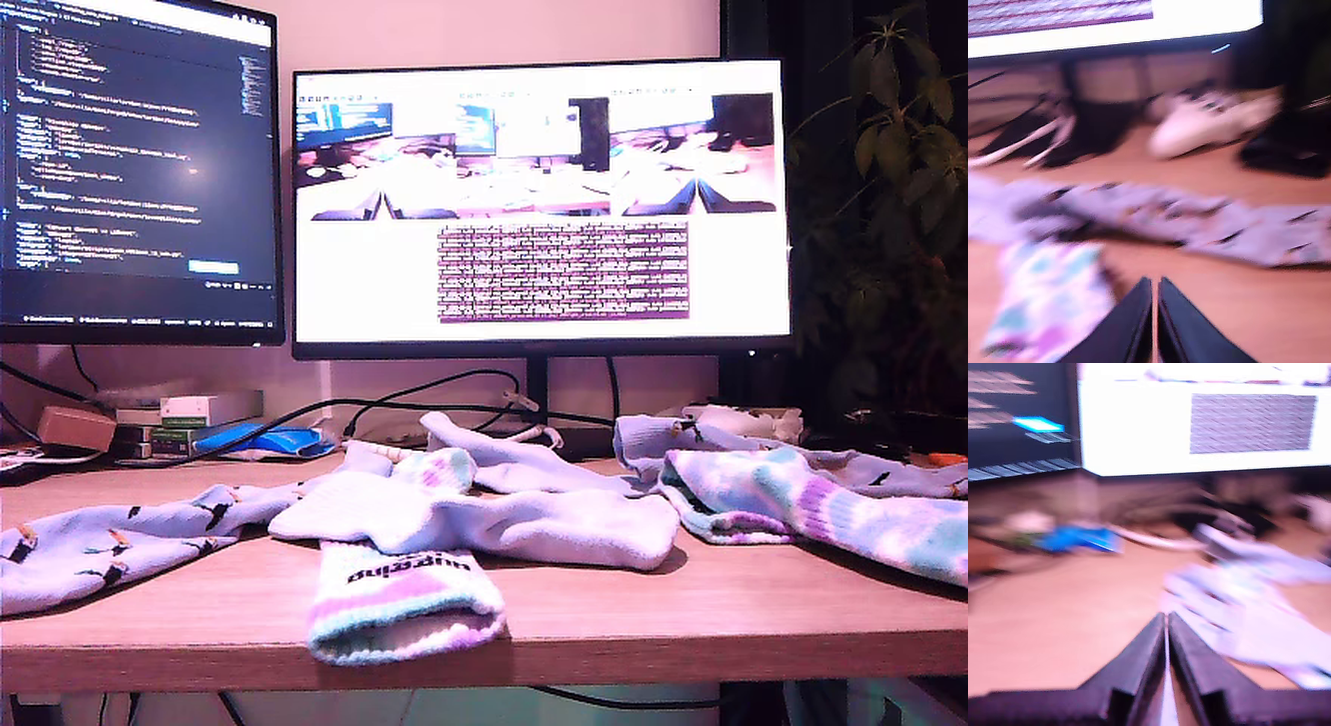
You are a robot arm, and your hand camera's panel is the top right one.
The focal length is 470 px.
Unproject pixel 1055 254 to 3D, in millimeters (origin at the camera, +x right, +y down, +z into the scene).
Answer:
(-65, 50, 326)

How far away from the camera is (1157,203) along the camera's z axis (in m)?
0.397

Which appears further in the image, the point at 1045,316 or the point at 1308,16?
the point at 1308,16

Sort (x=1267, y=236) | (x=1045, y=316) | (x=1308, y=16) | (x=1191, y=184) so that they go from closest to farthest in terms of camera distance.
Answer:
(x=1045, y=316) → (x=1267, y=236) → (x=1191, y=184) → (x=1308, y=16)

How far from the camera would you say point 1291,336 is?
28.9cm

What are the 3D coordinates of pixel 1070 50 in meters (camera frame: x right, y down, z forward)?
(-0.094, -0.155, 0.571)

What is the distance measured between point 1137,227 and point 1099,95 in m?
0.399

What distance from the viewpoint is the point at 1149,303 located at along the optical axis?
111 mm

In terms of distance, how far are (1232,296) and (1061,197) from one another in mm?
154

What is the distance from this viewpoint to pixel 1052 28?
0.564m

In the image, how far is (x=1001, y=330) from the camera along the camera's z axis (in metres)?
0.306

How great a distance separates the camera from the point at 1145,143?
23.32 inches

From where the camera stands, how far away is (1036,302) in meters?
0.284

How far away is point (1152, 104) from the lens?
25.61 inches

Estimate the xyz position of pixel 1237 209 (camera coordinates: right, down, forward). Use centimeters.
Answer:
(7.1, 2.2, 37.9)

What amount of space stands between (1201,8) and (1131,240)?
27.6 cm

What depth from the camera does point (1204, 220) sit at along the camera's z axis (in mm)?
387

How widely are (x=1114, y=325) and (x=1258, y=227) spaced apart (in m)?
0.278

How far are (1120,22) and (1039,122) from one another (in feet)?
0.655

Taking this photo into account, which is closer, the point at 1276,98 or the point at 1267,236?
the point at 1267,236

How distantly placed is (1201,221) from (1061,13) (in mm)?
317

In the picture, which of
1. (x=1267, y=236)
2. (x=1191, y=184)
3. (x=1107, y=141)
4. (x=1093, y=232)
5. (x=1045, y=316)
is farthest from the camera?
(x=1107, y=141)

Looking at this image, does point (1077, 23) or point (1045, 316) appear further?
point (1077, 23)
